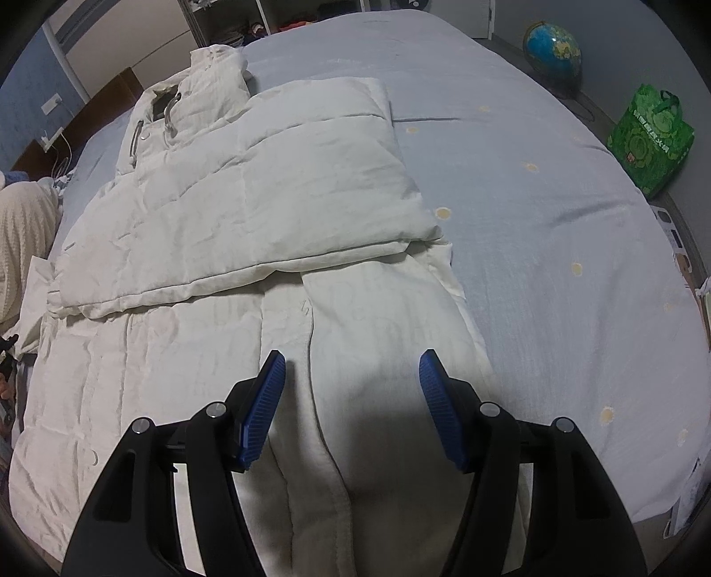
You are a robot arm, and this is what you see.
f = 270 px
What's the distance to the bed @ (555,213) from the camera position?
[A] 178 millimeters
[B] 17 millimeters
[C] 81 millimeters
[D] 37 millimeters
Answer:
[A]
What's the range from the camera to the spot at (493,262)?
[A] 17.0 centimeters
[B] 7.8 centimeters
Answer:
[A]
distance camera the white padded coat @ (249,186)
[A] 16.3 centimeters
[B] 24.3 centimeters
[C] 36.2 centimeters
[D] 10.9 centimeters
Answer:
[A]
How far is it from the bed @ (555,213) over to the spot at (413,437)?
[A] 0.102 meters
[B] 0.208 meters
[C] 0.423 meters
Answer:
[B]
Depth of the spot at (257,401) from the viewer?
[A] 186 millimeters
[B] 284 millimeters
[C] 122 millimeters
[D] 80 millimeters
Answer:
[D]
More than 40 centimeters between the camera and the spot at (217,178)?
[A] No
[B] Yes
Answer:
[A]
